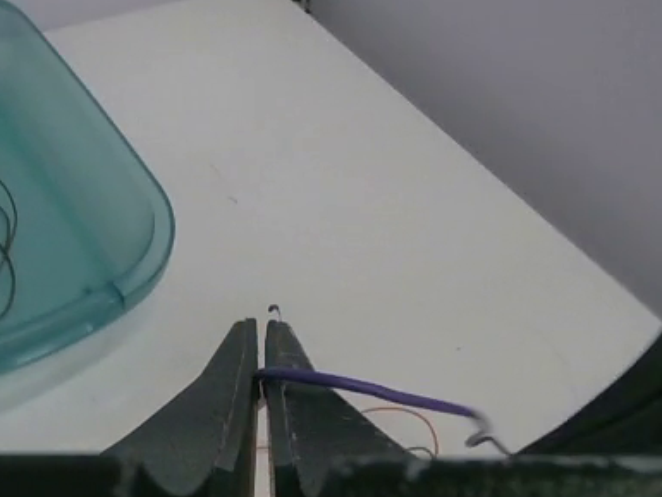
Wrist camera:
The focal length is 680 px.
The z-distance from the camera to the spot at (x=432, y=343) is 58.8 centimetres.
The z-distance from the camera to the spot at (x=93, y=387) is 46.2 centimetres.
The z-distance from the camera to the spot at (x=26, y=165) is 56.5 centimetres.
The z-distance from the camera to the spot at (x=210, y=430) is 8.5 centimetres.
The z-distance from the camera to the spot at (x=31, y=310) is 48.2 centimetres.
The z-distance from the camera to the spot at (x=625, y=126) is 71.4 centimetres.
